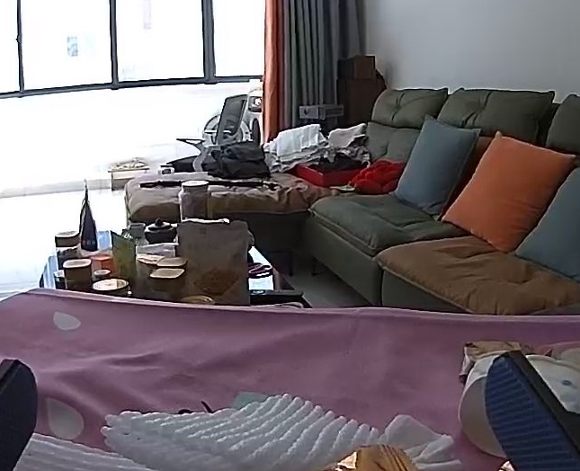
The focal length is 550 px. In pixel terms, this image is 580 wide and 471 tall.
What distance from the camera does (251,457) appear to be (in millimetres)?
201

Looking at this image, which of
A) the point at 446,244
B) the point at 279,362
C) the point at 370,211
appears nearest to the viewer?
the point at 279,362

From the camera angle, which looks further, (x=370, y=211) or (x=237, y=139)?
(x=237, y=139)

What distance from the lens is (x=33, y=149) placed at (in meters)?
4.412

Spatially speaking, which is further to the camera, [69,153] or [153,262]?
[69,153]

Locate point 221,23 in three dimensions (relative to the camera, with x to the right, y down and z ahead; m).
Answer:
(-0.601, -1.892, 4.677)

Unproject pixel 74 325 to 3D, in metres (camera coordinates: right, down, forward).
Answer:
(-0.175, 0.075, 0.424)

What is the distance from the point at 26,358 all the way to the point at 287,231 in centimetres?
209.7

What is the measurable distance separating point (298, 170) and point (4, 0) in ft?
10.768

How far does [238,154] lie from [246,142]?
19.3 cm

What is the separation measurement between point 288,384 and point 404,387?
0.073m

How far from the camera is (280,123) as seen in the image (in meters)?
3.611

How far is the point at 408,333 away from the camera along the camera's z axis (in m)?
0.401

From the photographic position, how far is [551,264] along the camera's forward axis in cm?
141.1

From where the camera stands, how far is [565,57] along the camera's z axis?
1.842 meters

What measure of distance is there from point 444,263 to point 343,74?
7.553 feet

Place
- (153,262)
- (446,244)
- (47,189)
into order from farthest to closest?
(47,189), (446,244), (153,262)

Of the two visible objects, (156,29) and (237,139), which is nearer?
(237,139)

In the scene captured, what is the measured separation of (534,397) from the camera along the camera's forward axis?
0.090 metres

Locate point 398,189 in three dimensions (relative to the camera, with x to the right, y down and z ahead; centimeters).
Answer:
(46.0, -19.3, 230.6)

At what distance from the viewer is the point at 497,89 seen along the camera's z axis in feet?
6.902

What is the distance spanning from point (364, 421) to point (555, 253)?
1312 millimetres

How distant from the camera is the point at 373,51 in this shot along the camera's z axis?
3.477 meters
